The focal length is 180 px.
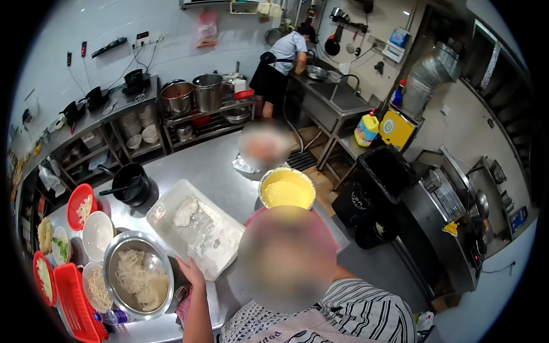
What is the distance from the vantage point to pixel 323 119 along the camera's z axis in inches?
64.23

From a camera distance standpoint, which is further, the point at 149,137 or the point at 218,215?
the point at 149,137

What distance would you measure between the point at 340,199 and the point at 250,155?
1.074m

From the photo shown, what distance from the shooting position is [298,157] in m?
2.024

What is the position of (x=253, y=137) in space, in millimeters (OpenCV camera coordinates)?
(-104, -125, 814)

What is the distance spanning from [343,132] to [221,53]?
1.665 metres

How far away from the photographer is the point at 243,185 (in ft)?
2.659

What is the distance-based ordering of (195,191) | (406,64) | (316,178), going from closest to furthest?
(195,191) → (406,64) → (316,178)

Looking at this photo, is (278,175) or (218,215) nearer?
(218,215)

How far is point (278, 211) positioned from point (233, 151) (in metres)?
0.387

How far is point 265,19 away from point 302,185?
6.478 feet

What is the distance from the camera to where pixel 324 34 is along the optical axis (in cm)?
174.9

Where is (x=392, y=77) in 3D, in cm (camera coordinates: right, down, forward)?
(121.1, -89.8, 135.5)

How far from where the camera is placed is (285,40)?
1473 millimetres

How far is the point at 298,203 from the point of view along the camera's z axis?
29.19 inches

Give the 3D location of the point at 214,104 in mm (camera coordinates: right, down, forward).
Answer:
(-617, -602, 1621)

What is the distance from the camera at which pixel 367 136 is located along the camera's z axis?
52.85 inches

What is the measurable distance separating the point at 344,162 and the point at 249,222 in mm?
1698

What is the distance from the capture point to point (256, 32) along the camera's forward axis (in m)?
1.666

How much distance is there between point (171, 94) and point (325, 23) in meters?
2.042

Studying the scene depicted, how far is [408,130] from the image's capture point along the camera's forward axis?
1144mm

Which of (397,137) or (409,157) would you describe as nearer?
(397,137)

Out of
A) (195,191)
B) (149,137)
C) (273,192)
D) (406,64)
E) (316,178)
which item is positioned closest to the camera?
(195,191)
